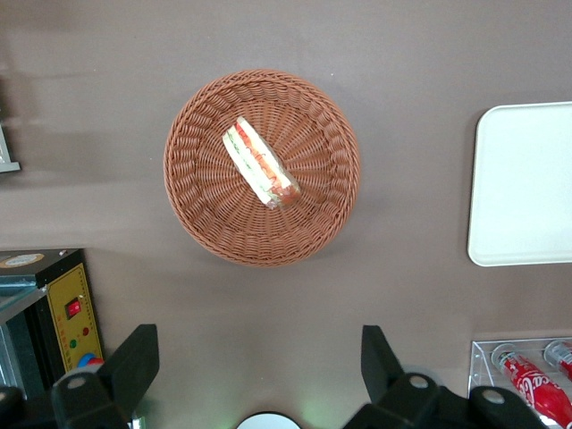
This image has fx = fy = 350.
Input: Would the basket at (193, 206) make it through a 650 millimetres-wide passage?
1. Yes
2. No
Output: 1. Yes
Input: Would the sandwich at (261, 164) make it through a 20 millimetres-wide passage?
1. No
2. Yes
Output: 1. No
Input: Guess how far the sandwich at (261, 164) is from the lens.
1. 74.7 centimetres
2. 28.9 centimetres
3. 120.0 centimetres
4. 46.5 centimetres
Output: 4. 46.5 centimetres
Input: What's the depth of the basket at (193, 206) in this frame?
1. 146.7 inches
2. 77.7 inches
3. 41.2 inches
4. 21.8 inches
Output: 4. 21.8 inches
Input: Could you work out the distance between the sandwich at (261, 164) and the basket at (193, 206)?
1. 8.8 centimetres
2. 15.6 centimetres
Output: 2. 15.6 centimetres
